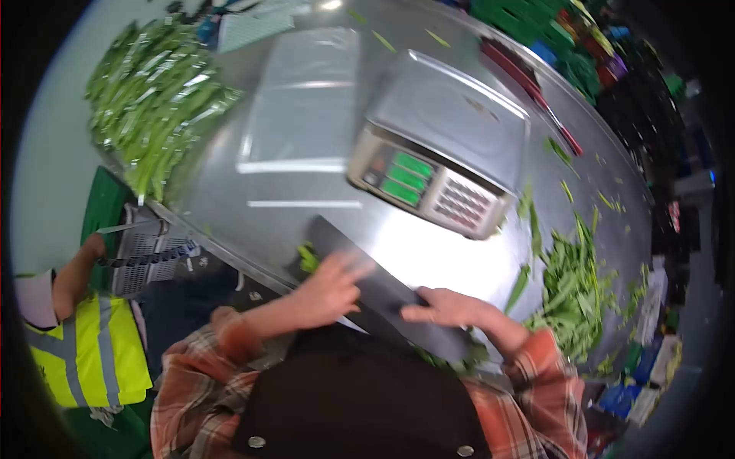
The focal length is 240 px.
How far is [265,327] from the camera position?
0.282m

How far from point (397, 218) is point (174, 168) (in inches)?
23.64

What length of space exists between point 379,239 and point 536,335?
35.6 cm

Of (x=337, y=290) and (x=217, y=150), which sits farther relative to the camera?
(x=217, y=150)

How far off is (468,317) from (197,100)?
30.09 inches

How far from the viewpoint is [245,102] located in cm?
48.4

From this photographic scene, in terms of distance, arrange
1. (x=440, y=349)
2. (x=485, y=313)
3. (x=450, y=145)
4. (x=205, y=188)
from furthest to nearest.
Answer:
(x=205, y=188) > (x=450, y=145) > (x=440, y=349) > (x=485, y=313)

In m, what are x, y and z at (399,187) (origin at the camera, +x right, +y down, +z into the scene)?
(0.053, -0.085, 0.458)

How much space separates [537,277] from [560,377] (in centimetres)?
36.9

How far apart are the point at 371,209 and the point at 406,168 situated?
0.365ft

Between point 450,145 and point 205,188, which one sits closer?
point 450,145

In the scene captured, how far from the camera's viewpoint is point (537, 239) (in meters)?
0.495

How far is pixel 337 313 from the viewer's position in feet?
1.132

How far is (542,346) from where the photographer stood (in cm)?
23.8

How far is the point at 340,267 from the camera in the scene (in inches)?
14.28

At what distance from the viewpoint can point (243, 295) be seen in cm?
111.2

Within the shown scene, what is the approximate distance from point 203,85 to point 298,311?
2.037 ft

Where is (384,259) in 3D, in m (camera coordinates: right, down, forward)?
(0.026, 0.063, 0.508)

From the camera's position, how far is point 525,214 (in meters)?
0.514

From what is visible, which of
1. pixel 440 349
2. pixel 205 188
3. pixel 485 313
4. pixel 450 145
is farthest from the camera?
pixel 205 188

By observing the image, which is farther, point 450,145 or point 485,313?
point 450,145

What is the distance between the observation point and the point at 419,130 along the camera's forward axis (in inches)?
16.21

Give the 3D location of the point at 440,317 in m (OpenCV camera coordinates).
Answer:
(0.098, 0.126, 0.317)
